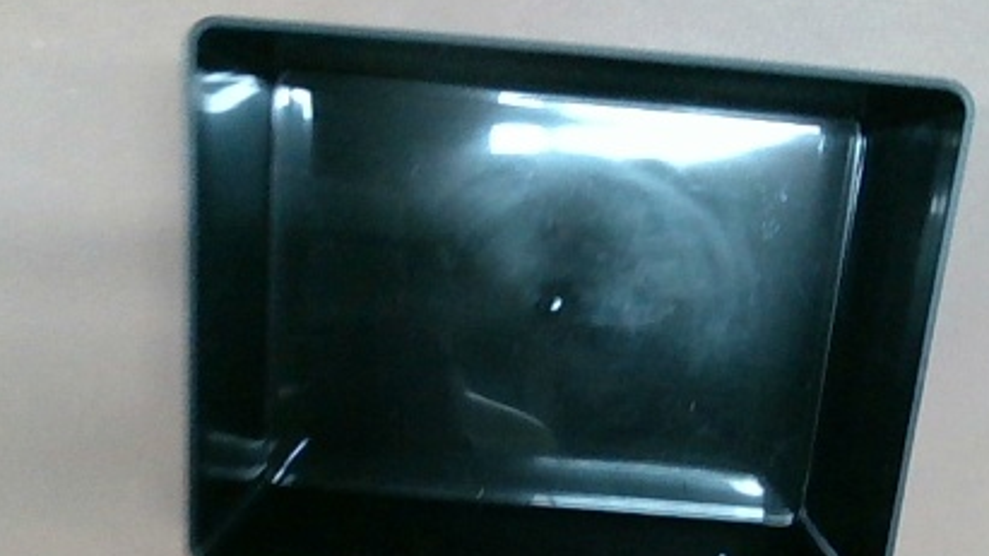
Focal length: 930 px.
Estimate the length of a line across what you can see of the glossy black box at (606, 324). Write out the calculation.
Real size ≈ 32.3 cm
Edge pixels: (194, 291), (925, 350)
Size in pixels = √((925 - 194)² + (350 - 291)²) = 733 px
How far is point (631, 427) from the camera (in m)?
0.517
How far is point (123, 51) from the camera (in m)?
0.474
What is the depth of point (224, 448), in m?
0.453
